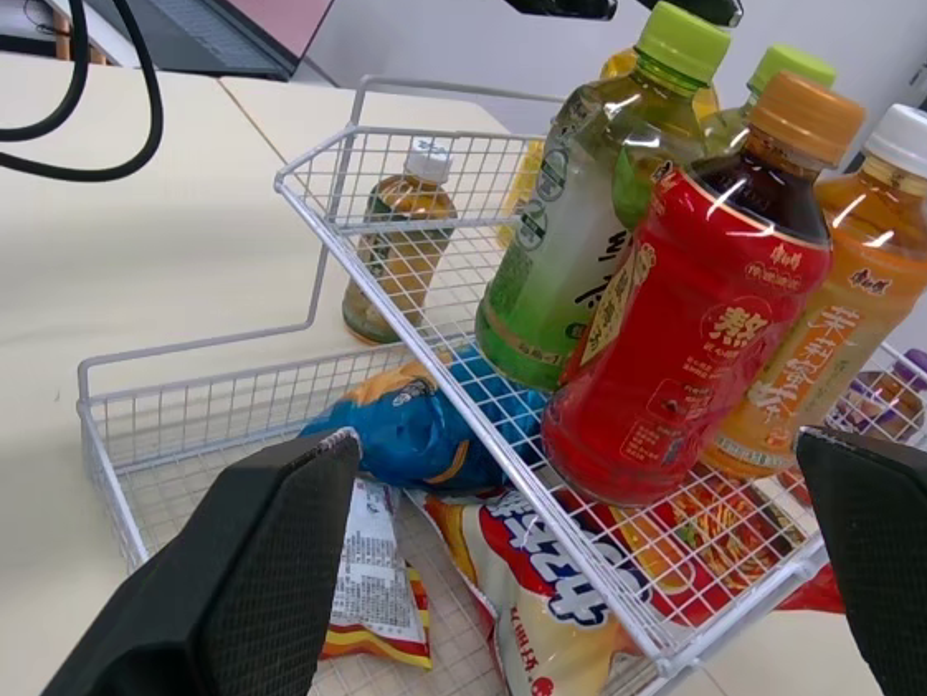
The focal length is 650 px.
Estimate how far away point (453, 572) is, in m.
0.378
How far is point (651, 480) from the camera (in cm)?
25.4
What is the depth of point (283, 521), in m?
0.071
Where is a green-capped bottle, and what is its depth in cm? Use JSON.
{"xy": [564, 253], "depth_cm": 26.6}
